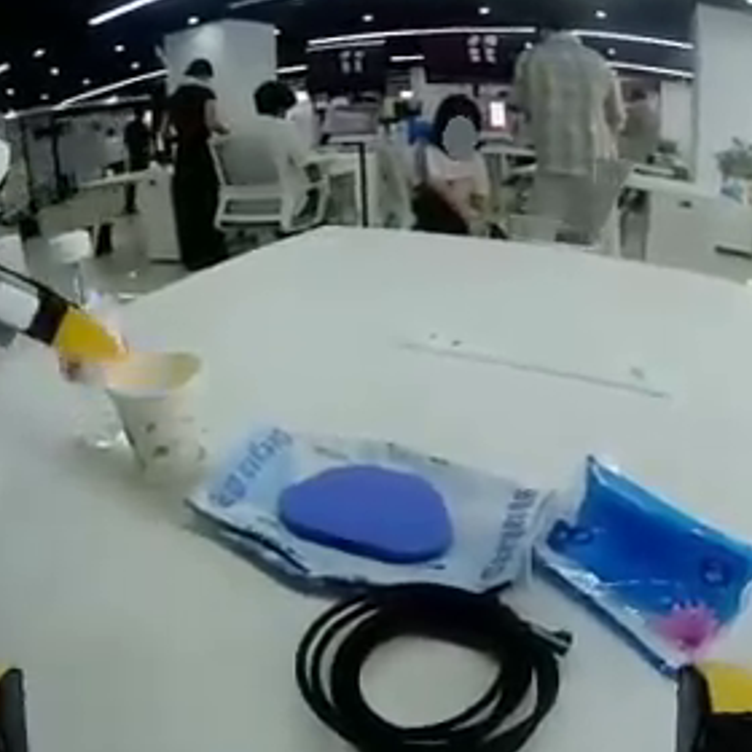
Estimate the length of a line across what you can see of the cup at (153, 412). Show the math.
Physical span ≈ 9.7 cm
Edge pixels: (150, 351), (158, 483)
Apparent span = √((158 - 150)² + (483 - 351)²) = 132 px
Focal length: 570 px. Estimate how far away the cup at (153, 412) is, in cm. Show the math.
Depth = focal length · physical span / apparent span = 570 · 9.7 / 132 = 41.9 cm
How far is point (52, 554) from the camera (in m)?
0.336
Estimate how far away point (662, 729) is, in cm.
20.6
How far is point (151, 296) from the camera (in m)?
0.827
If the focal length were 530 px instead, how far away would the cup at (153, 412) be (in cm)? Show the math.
Depth = focal length · physical span / apparent span = 530 · 9.7 / 132 = 38.9 cm
